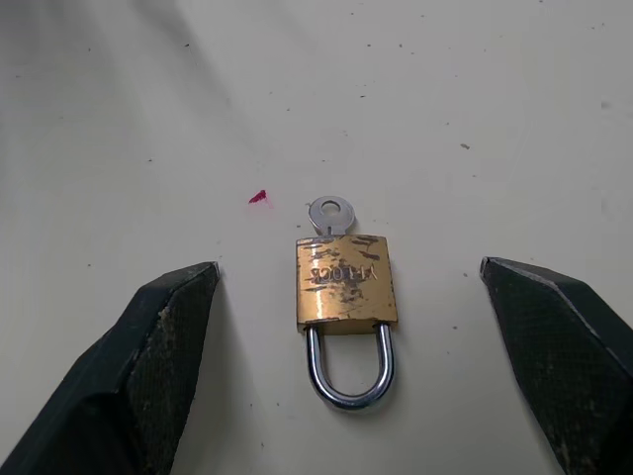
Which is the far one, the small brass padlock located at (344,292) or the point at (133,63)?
Probably the point at (133,63).
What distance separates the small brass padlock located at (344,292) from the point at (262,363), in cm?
Best guess: 2.7 cm.
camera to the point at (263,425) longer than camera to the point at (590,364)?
Yes.
